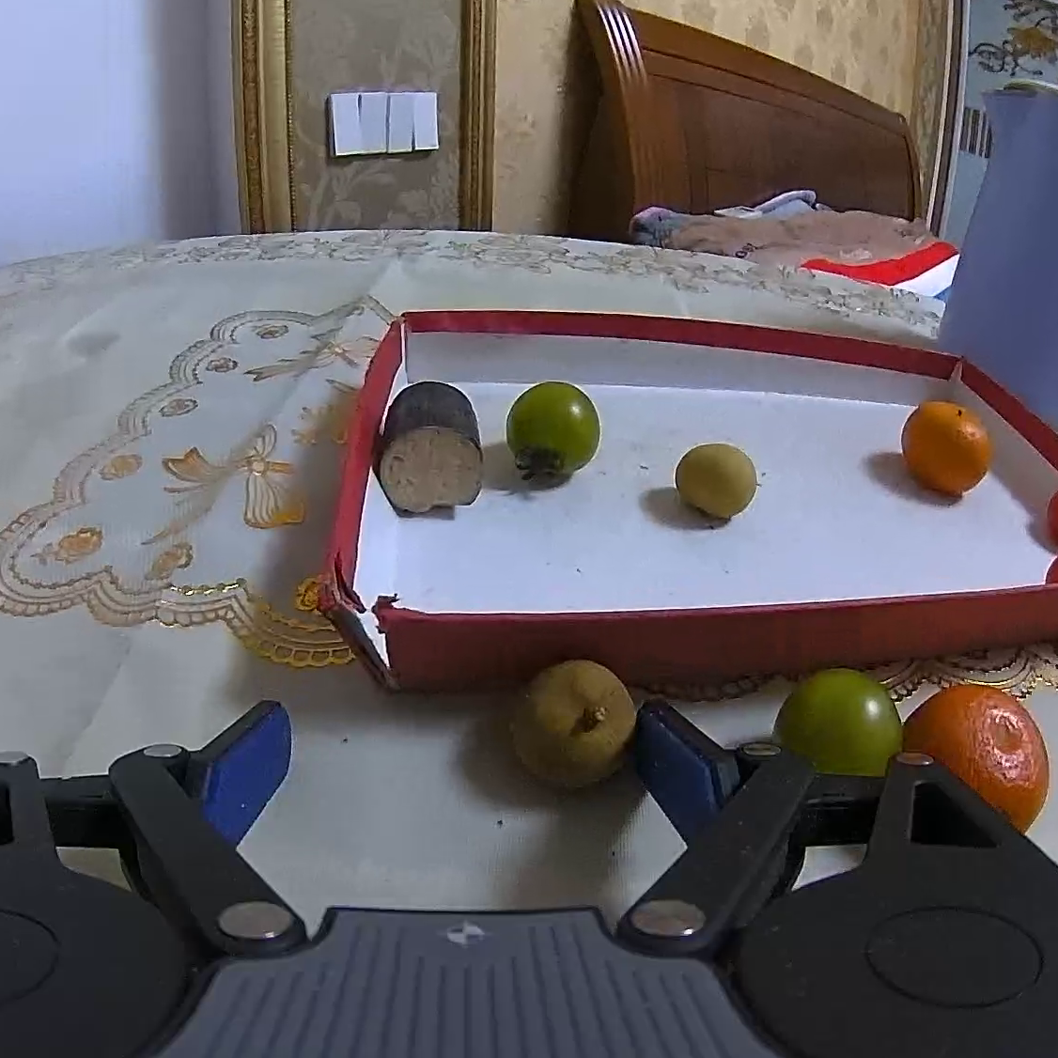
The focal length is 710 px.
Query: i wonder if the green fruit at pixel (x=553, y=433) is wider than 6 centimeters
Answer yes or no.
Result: no
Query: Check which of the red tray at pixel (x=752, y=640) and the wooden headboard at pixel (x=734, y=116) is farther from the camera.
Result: wooden headboard
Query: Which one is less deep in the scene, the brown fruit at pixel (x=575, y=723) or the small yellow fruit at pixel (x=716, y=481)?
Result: brown fruit
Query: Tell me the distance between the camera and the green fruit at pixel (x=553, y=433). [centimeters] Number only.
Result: 24.1
